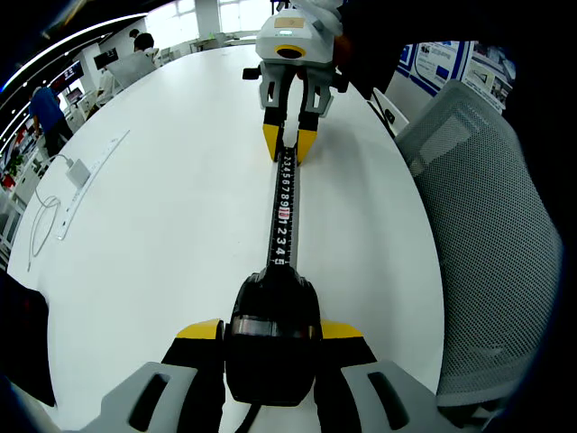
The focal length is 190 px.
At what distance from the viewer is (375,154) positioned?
25.6 cm

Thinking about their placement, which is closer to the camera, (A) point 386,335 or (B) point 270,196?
(A) point 386,335

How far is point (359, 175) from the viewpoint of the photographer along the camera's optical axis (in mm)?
232

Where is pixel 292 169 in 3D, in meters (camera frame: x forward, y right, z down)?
(0.221, 0.019, -0.071)

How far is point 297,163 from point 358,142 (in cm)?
12.7

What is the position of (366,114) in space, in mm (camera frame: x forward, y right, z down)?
(330, 196, -250)

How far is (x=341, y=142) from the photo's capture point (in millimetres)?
265

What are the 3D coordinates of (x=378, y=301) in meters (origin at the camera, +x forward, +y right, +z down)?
(0.156, 0.097, 0.070)

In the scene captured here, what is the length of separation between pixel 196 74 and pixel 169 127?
0.47 m

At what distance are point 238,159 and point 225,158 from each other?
19mm

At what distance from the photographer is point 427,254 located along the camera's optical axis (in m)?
0.18

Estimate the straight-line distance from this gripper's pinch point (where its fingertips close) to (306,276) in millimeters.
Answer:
60

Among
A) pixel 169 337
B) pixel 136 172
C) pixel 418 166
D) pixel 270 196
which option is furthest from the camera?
pixel 418 166

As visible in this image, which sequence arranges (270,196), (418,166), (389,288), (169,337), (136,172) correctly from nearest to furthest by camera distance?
(169,337), (389,288), (270,196), (136,172), (418,166)

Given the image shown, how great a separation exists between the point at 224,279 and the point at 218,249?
0.03m

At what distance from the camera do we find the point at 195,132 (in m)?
0.28

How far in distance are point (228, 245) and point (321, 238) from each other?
0.300ft

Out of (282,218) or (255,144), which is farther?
(255,144)

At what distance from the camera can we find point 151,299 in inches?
5.99

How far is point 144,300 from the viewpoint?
15.0 centimetres

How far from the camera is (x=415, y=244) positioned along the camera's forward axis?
0.606ft

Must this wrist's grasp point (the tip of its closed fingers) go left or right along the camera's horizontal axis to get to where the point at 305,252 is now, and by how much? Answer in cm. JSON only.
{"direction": "right", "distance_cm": 2.3}

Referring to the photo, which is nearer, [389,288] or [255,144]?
[389,288]

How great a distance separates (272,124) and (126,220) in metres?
0.22

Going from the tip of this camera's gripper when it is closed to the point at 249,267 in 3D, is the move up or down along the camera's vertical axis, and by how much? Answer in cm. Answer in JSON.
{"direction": "up", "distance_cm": 2.3}

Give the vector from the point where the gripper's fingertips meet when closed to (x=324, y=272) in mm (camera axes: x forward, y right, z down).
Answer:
(55, 40, -18)

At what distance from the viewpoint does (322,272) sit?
17.0 cm
